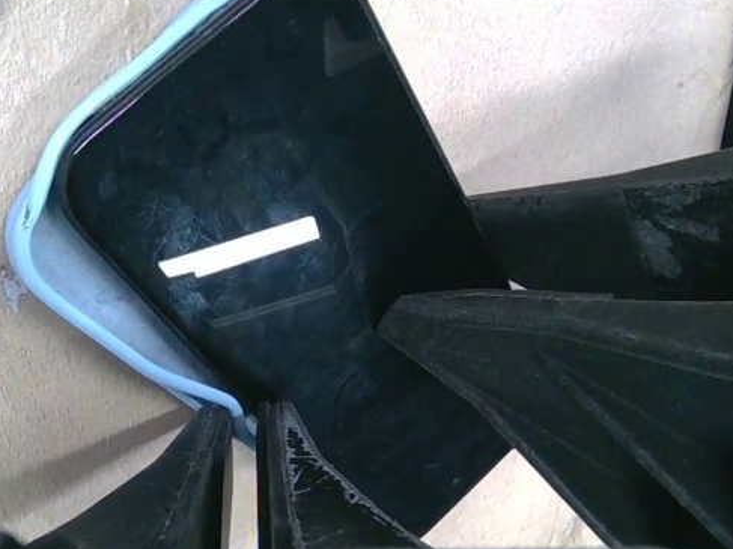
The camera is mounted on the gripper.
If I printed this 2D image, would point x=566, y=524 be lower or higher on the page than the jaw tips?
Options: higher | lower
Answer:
lower
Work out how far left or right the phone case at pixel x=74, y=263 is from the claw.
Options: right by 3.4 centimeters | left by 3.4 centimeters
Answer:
left by 3.4 centimeters
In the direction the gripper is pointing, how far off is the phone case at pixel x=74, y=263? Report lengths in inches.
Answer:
0.5 inches
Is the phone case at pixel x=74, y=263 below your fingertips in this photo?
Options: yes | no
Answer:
no
